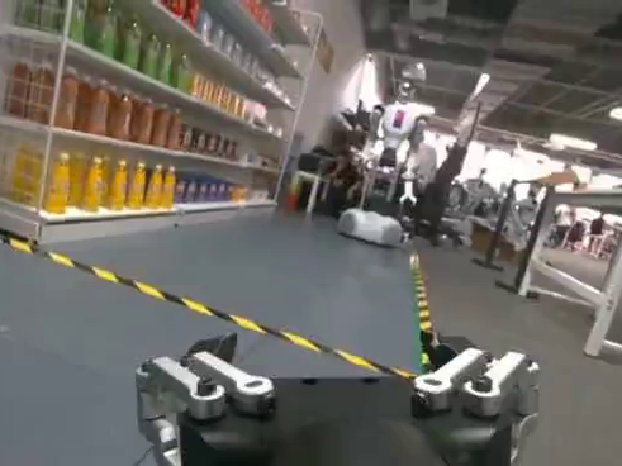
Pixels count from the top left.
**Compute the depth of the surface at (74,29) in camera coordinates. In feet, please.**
It's about 4.5 feet away.

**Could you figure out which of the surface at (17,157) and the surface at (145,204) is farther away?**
I'd go with the surface at (145,204).

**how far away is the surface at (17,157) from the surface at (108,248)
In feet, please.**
The distance is about 1.5 feet.

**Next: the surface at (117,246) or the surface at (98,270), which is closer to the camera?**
The surface at (98,270) is in front.

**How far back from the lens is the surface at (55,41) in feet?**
Somewhere near 4.3 feet.

